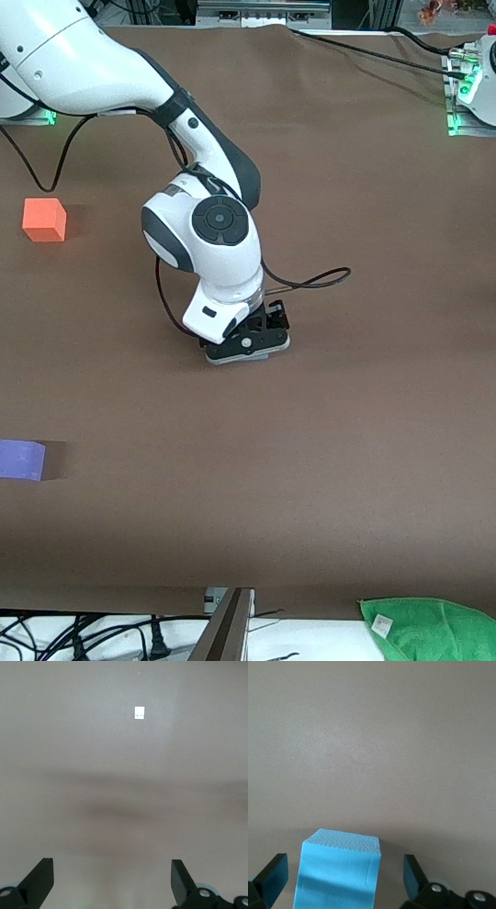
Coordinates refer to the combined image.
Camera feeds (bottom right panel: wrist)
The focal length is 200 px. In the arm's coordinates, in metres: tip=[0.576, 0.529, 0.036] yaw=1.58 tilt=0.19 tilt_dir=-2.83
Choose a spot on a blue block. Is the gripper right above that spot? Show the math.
Blue block: pixel (339, 870)
Spot straight below the gripper: (347, 858)
Offset right in the picture ~ -0.003 m
Offset up in the picture ~ -0.002 m
Picture right, in the arm's axes = (cos(yaw), sin(yaw)) = (cos(1.58), sin(1.58)) = (-0.009, 1.000)
Picture up, in the arm's axes = (-sin(yaw), cos(yaw)) = (-1.000, -0.009)
Move = offset right * picture right + offset up * picture up = -0.003 * (-0.009, 1.000) + (-0.002) * (-1.000, -0.009) = (0.002, -0.003) m
New position = tip + move = (0.576, 0.529) + (0.002, -0.003) = (0.578, 0.526) m
Length of the move = sqrt(0.002**2 + (-0.003)**2) = 0.004 m
Lined up (within 0.02 m)? 0.004 < 0.02, so yes
